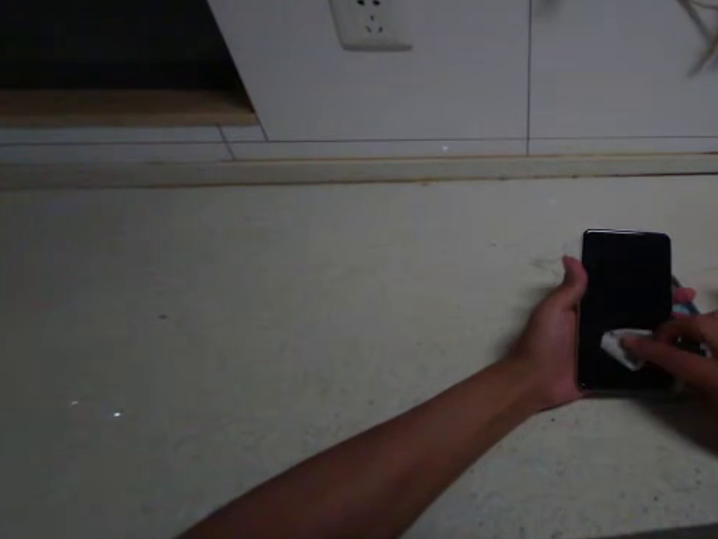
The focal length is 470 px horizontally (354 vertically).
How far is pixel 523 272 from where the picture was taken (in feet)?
1.59

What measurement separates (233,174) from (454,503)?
0.64 metres

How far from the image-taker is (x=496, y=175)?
2.241 ft

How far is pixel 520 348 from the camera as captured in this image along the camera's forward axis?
319mm

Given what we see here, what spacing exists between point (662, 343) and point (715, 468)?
11.0 cm

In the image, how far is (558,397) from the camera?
0.31 meters

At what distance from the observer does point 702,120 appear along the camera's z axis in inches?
20.59

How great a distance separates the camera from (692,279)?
0.41 metres

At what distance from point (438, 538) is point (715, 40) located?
0.72 m

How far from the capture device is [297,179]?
0.76m

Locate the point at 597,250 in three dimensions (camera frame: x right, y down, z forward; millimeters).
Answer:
(177, -16, 326)

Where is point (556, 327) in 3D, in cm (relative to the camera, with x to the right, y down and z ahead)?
(13.2, 5.7, 30.9)

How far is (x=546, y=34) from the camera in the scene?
0.52 meters

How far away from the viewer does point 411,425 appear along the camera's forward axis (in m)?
0.31

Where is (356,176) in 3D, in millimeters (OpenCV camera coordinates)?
(-1, -182, 733)
